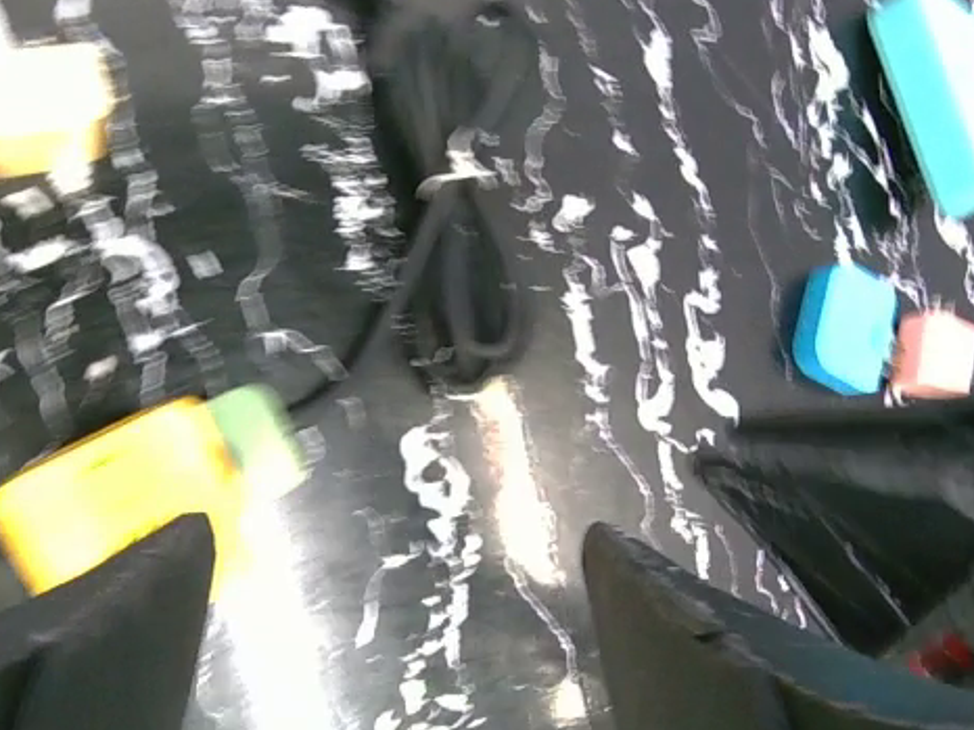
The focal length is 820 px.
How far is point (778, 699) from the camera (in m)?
0.07
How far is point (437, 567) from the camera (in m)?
0.37
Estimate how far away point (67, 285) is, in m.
0.31
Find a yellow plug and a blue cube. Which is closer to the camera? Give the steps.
Yellow plug: pixel (34, 107), depth ≈ 27.2 cm
Blue cube: pixel (847, 318), depth ≈ 44.8 cm
Depths: 27.2 < 44.8
Closer to the camera: yellow plug
